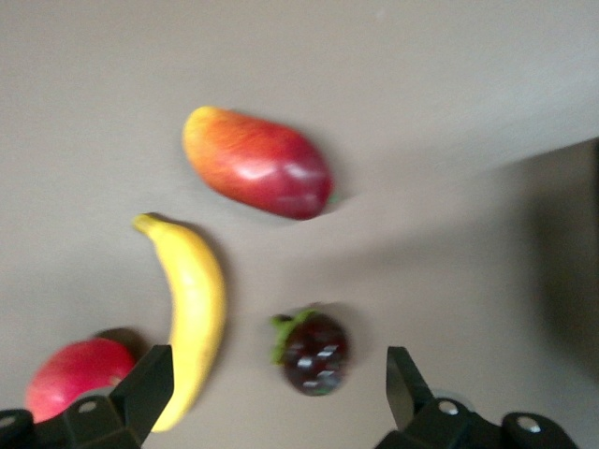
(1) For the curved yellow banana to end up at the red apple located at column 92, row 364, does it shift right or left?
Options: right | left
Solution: left
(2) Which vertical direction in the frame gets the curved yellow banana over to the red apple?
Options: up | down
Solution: down
